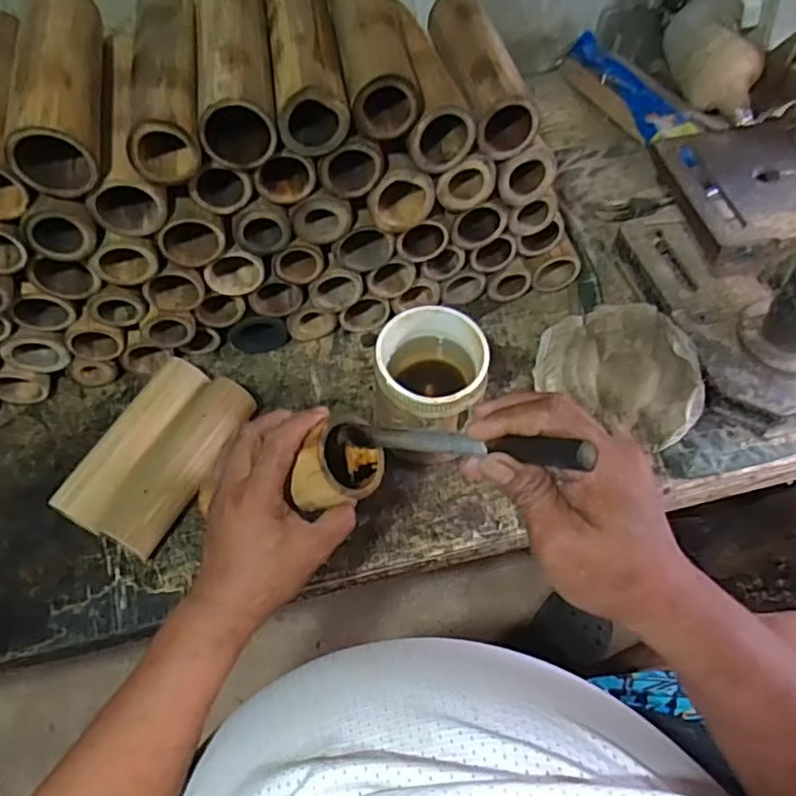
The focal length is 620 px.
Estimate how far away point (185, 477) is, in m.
0.555
